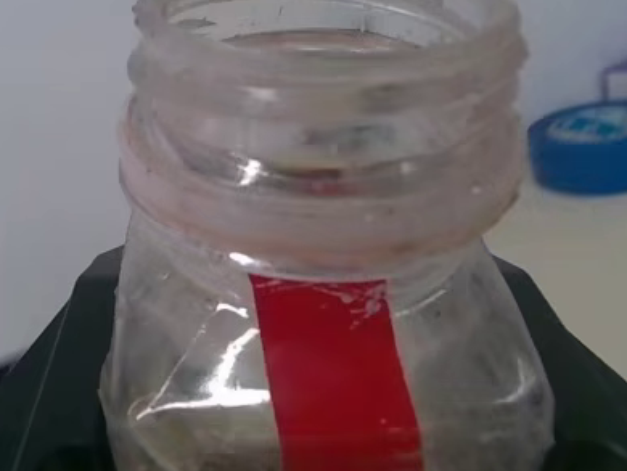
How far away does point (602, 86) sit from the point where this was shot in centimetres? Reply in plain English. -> Approximately 68.6 centimetres.
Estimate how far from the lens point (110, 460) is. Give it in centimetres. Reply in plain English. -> Close to 6.0 centimetres.
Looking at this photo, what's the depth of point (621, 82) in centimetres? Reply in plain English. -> 66.0 centimetres or so.
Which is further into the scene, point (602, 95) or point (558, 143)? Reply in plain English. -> Probably point (602, 95).
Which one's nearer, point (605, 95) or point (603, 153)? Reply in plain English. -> Should be point (603, 153).
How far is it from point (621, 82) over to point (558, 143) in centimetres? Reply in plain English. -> About 14.6 centimetres.
